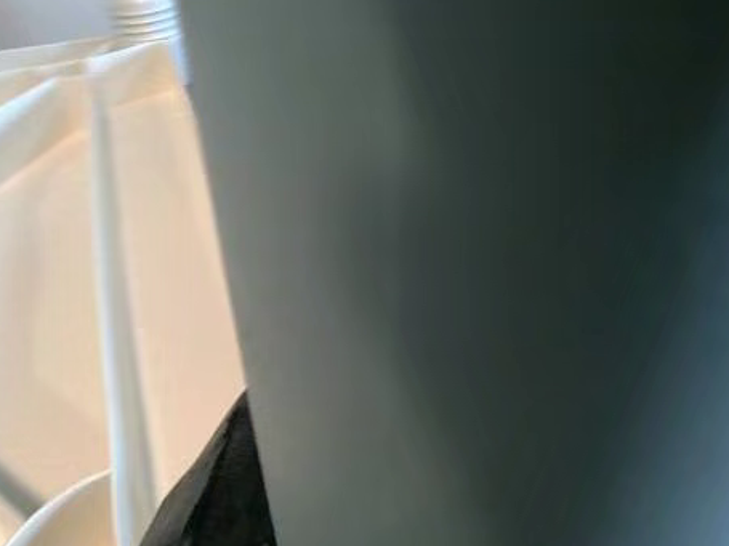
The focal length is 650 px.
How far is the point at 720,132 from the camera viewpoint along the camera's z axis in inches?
1.65

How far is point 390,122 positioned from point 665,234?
0.021 m

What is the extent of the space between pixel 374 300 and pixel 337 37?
0.79 inches

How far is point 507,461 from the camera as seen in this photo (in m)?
0.053

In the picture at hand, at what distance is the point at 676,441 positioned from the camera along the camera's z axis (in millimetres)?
50

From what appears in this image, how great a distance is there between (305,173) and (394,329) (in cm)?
1.4

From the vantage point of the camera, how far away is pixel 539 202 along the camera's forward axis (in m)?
0.045

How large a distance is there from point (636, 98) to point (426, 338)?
0.023 m

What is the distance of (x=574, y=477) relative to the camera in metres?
0.052

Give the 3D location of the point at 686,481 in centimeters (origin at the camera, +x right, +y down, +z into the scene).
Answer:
(2.7, 1.7, 5.2)

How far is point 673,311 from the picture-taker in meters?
0.046

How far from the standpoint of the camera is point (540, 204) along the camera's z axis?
1.78 inches

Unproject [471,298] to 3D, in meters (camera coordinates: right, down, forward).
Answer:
(0.008, 0.002, 0.049)

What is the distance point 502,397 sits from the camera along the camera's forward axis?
51 millimetres

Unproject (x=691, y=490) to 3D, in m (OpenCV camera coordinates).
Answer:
(0.028, 0.018, 0.053)

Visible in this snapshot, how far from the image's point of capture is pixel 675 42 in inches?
1.58
